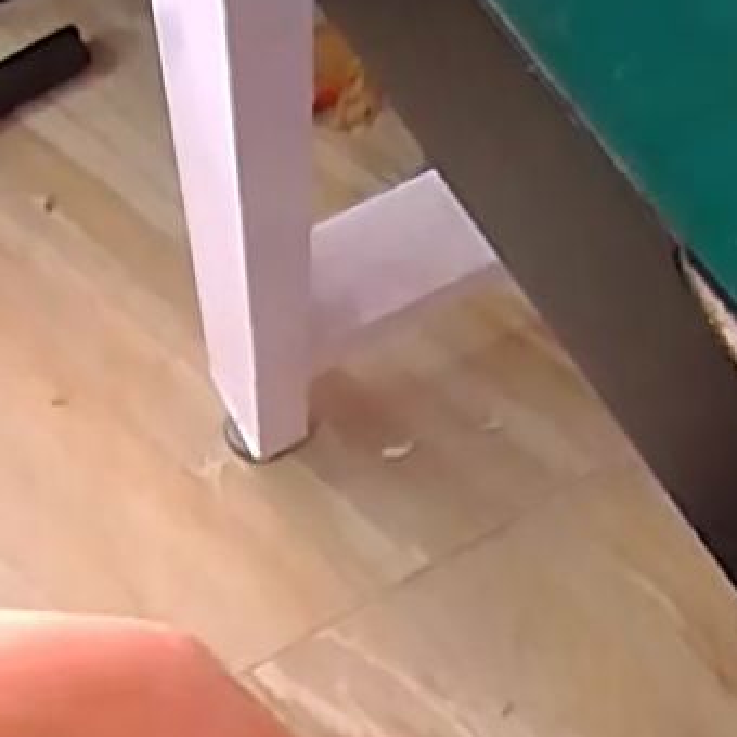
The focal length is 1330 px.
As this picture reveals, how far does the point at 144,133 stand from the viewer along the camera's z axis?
108.3 centimetres

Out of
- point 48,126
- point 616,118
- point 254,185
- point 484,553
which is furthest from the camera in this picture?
point 48,126

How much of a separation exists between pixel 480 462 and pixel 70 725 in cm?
87.0

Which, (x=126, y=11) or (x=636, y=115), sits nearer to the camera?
(x=636, y=115)

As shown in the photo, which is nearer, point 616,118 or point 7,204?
point 616,118

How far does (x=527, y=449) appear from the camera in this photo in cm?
101.5

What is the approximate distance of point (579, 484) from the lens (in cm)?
101.0

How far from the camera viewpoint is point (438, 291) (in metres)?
0.833

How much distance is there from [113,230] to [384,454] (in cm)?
28.0

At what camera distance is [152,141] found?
1073 millimetres

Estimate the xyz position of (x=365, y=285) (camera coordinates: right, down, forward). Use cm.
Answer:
(-0.2, -5.3, 84.1)

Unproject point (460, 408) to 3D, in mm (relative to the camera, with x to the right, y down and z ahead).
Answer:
(68, 30, 1013)

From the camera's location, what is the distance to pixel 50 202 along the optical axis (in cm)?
105.6

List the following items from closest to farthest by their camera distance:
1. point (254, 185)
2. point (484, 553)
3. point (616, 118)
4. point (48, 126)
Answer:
point (616, 118)
point (254, 185)
point (484, 553)
point (48, 126)

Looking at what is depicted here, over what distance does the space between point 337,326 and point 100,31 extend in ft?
1.400

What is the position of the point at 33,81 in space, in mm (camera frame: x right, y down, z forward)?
(-279, -240, 1088)

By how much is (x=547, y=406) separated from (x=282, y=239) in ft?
1.232

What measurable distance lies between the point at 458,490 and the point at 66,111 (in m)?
0.451

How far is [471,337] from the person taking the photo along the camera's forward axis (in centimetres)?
102.3

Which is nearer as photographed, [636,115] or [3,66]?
[636,115]

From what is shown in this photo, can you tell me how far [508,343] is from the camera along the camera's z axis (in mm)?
1031

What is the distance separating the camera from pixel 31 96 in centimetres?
108.9

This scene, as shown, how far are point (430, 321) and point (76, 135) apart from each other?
33.3 cm
